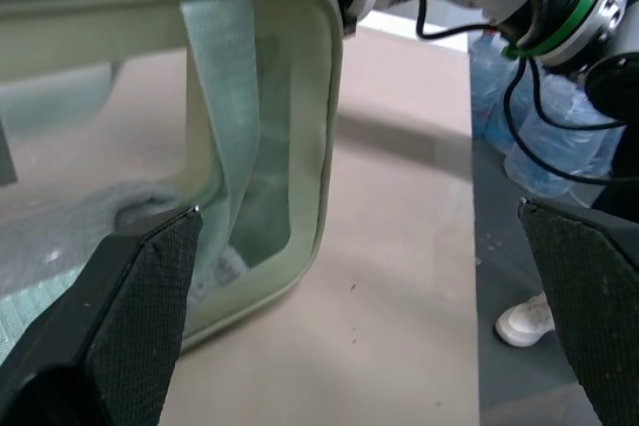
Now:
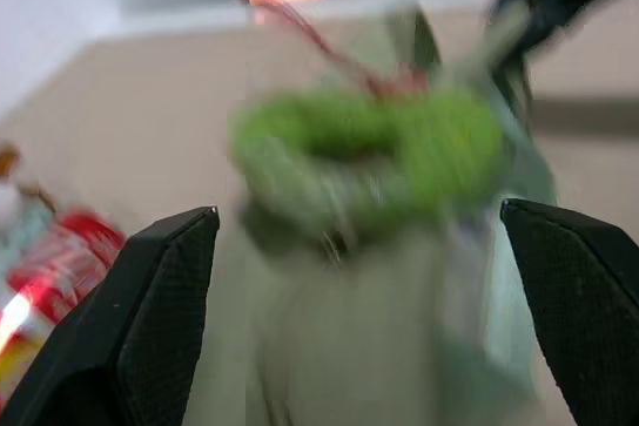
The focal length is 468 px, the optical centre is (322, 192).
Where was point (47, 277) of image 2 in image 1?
out of view
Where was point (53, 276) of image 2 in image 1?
out of view
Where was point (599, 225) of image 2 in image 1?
on the gripper
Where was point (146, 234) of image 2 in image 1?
on the gripper
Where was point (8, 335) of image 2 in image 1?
out of view
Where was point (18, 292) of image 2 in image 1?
out of view
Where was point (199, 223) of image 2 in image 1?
on the gripper
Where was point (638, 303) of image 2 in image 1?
on the gripper
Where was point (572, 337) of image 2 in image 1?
on the gripper
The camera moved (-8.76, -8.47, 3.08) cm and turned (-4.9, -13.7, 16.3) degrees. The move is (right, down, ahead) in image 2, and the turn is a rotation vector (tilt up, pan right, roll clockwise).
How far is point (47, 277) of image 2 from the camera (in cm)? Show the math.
Same point in image 1: out of view, so can't triangulate
Depth by eye ≈ 30.5 cm
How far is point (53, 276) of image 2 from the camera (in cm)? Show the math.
Same point in image 1: out of view, so can't triangulate
Depth by eye ≈ 30.6 cm
